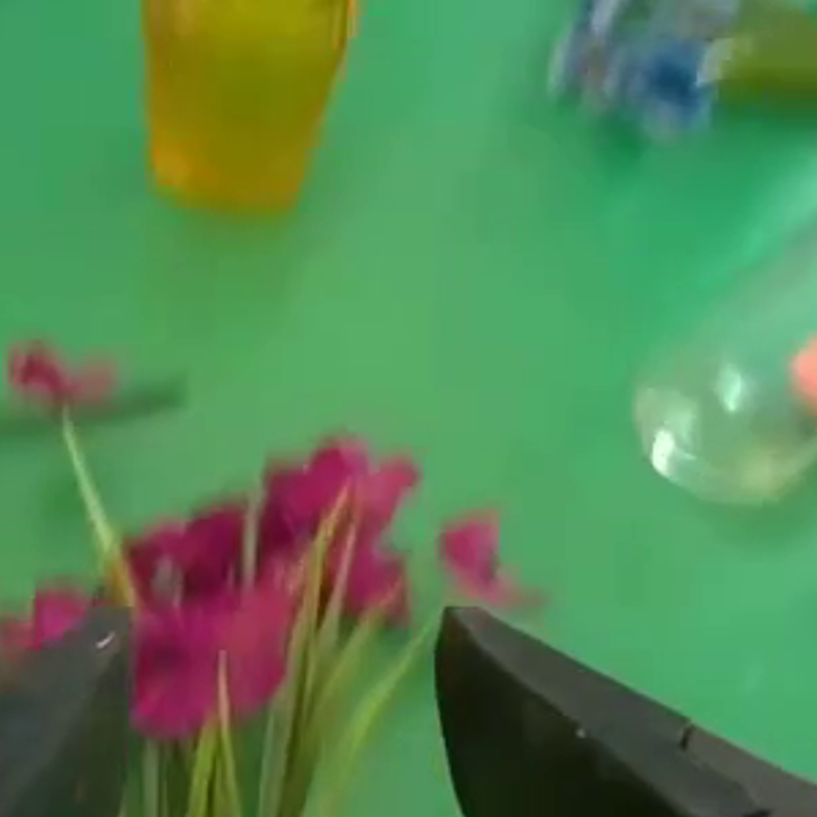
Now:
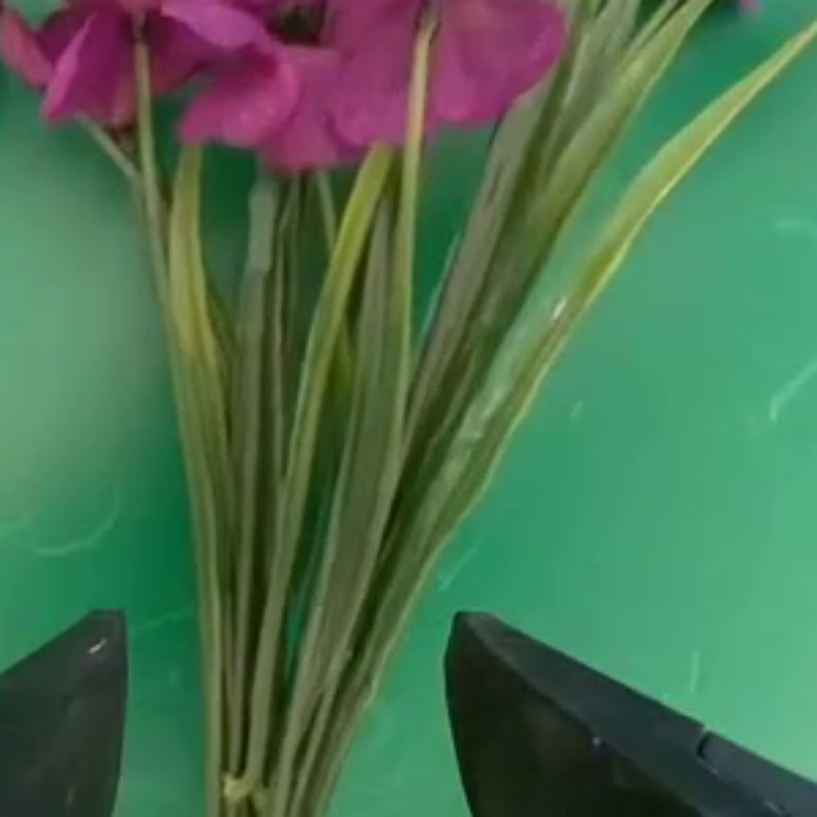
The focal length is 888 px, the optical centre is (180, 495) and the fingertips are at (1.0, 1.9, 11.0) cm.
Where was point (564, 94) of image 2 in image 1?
[306, 685]
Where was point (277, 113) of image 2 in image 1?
[153, 701]
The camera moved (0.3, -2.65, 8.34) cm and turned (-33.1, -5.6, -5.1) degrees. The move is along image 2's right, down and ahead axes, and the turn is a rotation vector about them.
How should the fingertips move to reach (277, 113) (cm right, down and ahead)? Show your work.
Same point in image 1: (153, 701)
Lens distortion: too large to triangulate
Estimated depth ≈ 12.6 cm
Right of the camera = (x - centre x) * depth / focal length = (277 - 180) * 12.6 / 888 = 1.4 cm
Down from the camera = (y - centre y) * depth / focal length = (113 - 495) * 12.6 / 888 = -5.4 cm
From the fingertips = (right, down, depth) - fingertips = (1.4, -5.4, 12.6) - (1.0, 1.9, 11.0) = (0.4, -7.3, 1.6) cm
Between the fingers? no
